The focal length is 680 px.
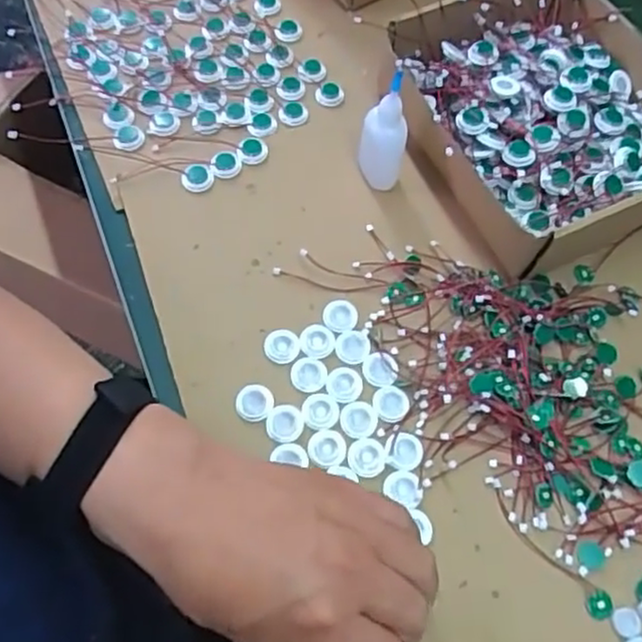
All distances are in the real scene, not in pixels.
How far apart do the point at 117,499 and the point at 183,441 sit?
41 millimetres

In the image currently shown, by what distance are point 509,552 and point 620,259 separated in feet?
0.739

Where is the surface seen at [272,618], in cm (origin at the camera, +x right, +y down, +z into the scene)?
(-2.1, 12.9, 32.0)

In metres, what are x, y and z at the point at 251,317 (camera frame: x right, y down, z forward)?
(-0.046, -0.004, 0.463)

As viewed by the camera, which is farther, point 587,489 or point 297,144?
point 297,144

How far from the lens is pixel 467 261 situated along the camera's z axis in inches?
18.77

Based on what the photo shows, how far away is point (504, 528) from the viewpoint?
418mm

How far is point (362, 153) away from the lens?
48.2cm

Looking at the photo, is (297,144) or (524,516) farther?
(297,144)

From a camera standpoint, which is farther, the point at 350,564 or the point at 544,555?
the point at 544,555

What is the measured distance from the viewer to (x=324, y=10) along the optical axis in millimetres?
573

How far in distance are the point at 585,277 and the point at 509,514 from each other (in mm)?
176

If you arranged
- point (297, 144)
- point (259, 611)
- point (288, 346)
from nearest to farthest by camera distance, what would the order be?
1. point (259, 611)
2. point (288, 346)
3. point (297, 144)

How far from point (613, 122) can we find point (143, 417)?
38.4 centimetres

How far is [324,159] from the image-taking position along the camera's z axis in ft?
1.672

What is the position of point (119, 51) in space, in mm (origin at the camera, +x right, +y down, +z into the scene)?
(-166, -222, 540)

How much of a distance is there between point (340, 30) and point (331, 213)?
0.638 feet

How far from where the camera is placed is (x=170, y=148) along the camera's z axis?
509mm

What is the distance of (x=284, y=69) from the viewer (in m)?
0.546

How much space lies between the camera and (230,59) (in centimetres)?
54.7

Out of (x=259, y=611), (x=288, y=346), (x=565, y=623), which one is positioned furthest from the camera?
(x=288, y=346)

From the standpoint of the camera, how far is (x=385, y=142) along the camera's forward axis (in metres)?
0.463
